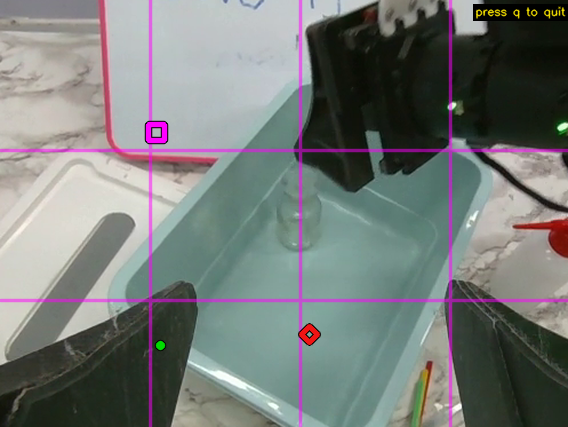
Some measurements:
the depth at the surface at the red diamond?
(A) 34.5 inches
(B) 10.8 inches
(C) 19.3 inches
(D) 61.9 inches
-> C
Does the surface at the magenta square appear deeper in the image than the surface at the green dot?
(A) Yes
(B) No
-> A
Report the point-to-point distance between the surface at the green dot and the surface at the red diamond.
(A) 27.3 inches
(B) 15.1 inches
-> B
